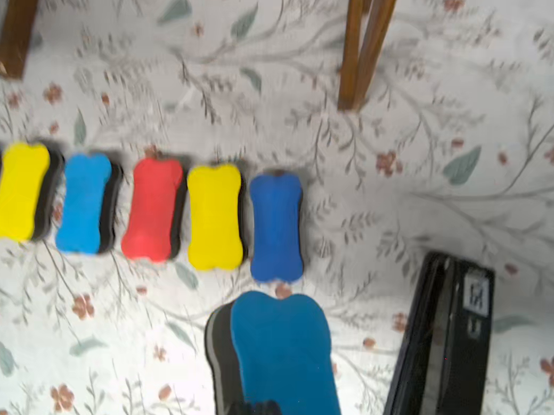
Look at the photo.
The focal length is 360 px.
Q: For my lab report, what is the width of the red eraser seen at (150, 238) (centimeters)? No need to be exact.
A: Roughly 4 cm.
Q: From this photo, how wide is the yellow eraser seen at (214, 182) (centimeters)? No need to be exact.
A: roughly 3 cm
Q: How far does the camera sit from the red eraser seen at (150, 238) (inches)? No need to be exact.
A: I'd say 10 in.
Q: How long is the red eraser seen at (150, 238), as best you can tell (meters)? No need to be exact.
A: Best guess, 0.07 m.
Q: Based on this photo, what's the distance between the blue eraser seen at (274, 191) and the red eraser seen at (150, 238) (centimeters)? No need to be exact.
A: Straight line: 9 cm.
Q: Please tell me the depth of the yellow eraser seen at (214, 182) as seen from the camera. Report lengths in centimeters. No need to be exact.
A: Estimated at 26 cm.
